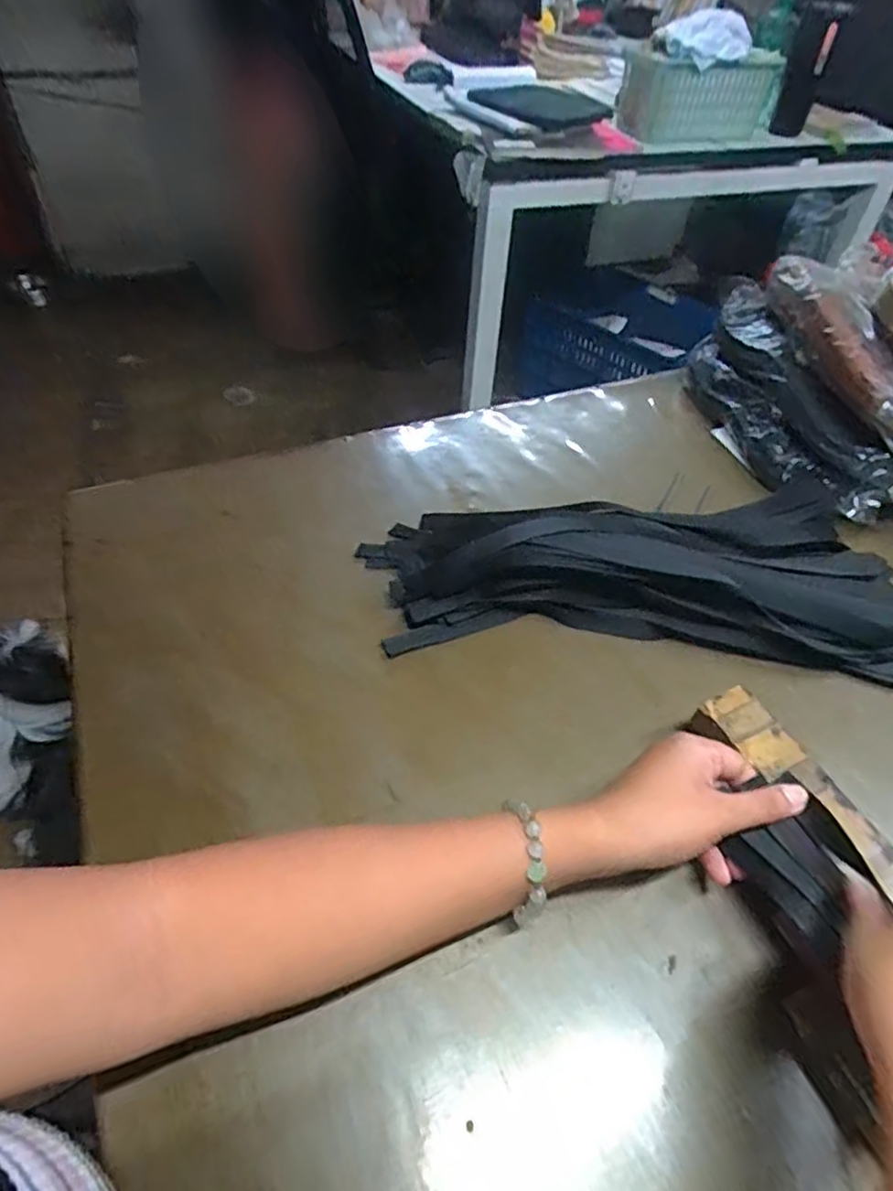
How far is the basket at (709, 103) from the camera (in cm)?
132.2
